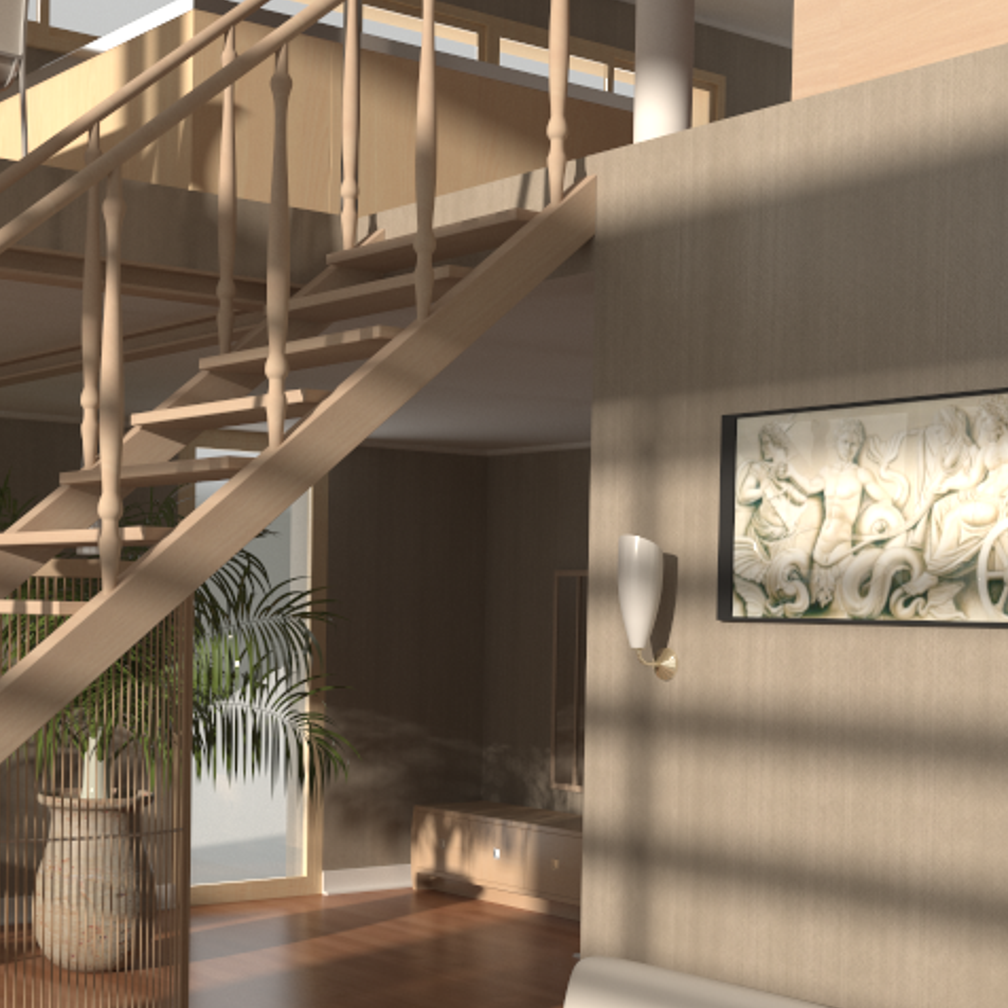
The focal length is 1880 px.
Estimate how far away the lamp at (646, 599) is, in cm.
459.3
